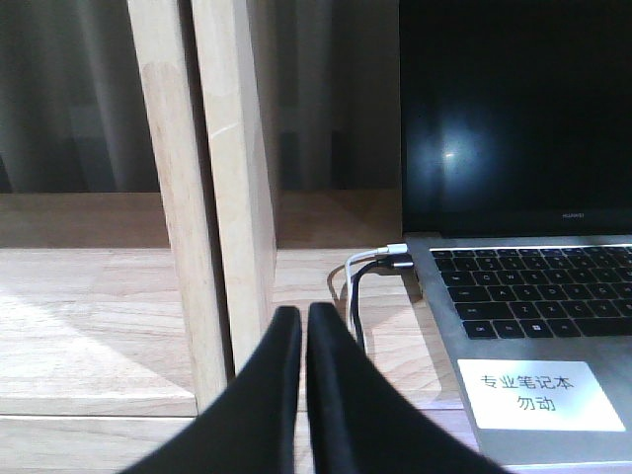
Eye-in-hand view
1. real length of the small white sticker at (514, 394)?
approx. 7.8 cm
